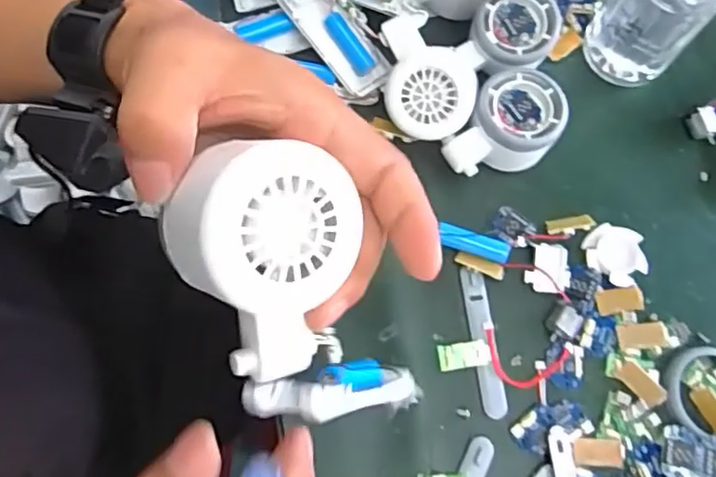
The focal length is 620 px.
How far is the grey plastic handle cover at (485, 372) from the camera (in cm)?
39.5
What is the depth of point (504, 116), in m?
0.401
